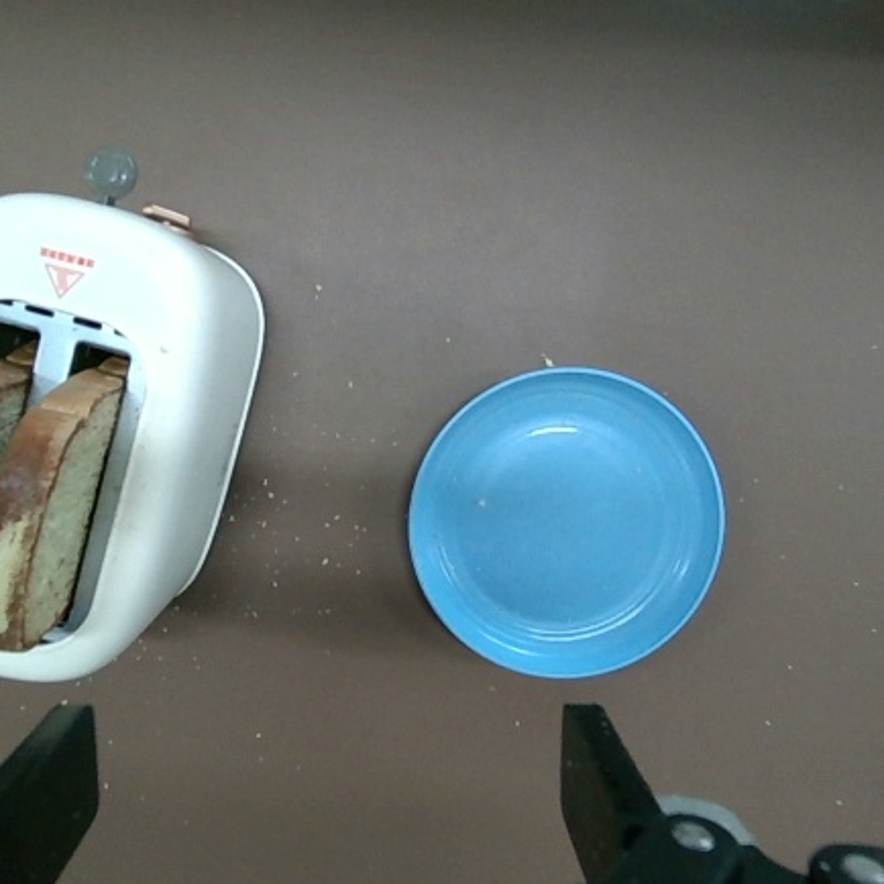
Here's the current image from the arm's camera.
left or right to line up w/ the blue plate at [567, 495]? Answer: right
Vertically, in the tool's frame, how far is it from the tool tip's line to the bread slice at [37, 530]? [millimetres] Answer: 14mm up
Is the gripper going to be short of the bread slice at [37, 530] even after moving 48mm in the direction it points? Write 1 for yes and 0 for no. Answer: 1
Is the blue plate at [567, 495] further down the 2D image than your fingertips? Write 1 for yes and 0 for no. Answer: 0
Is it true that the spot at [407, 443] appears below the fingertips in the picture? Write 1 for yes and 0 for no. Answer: 0
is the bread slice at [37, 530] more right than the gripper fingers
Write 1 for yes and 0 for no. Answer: 0
